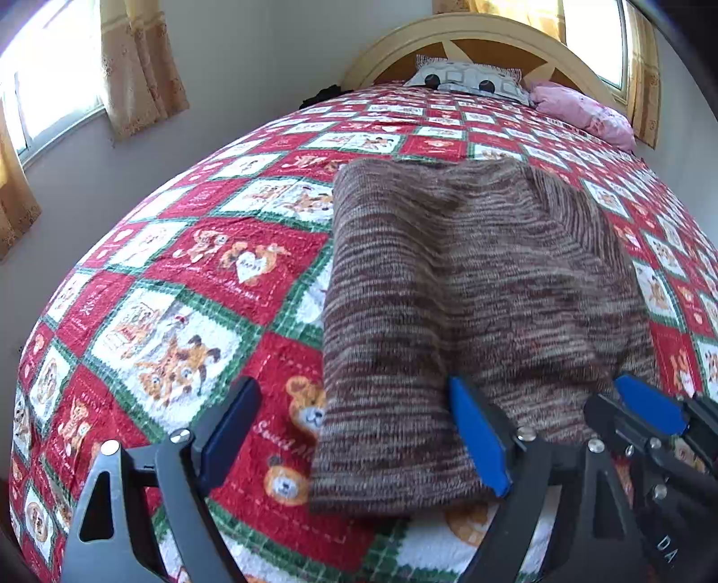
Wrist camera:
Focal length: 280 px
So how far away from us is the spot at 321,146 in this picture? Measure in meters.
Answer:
0.366 meters
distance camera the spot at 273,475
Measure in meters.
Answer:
0.101 meters
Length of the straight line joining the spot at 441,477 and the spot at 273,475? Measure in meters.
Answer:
0.071 meters
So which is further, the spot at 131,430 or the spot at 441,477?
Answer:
the spot at 131,430
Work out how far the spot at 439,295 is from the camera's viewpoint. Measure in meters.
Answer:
0.122 meters
